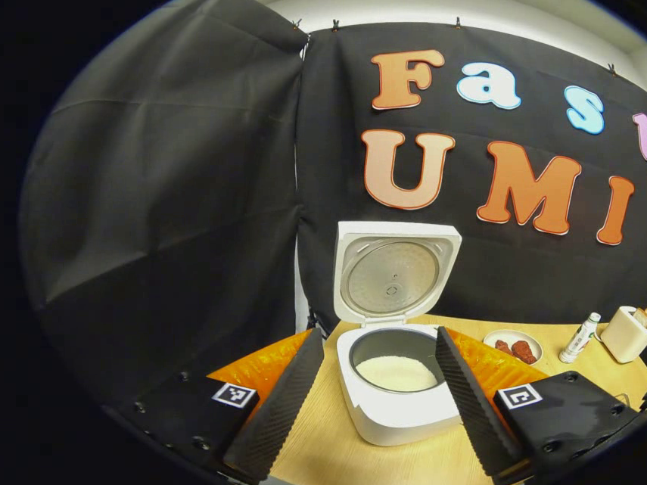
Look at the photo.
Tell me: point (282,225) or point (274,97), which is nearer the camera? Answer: point (274,97)
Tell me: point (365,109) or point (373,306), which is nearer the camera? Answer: point (373,306)
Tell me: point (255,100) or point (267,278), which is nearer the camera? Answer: point (255,100)
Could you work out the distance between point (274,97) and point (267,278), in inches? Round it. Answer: approx. 30 inches
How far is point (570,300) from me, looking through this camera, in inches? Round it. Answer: approx. 19 inches
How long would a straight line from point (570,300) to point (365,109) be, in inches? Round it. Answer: approx. 42 inches
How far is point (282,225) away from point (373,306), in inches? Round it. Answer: approx. 26 inches
